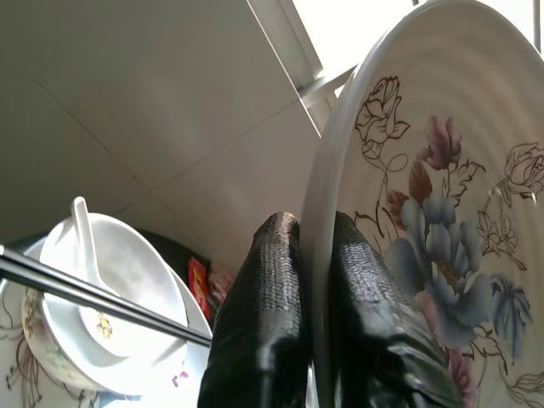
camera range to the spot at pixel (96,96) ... 38 centimetres
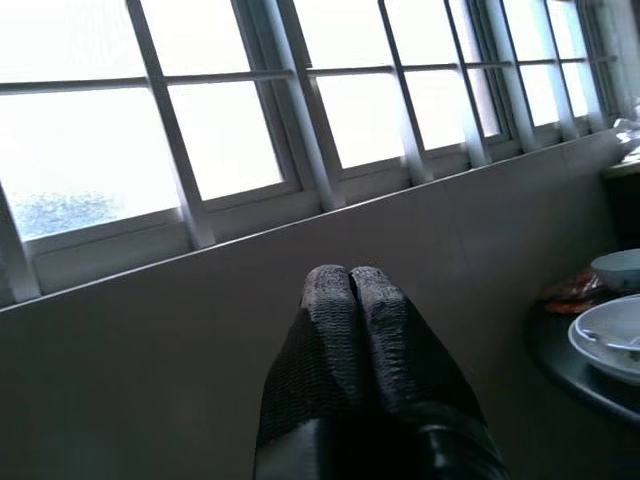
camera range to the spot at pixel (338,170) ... 59 centimetres
